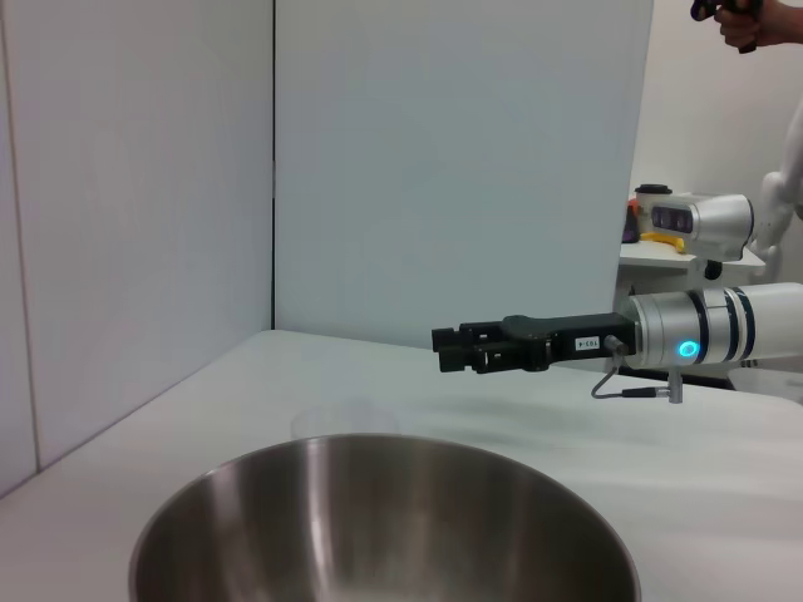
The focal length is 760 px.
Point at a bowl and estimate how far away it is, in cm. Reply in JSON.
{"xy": [353, 517], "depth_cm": 42.2}
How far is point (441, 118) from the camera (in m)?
0.815
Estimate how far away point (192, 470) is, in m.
0.587
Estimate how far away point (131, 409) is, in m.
0.678
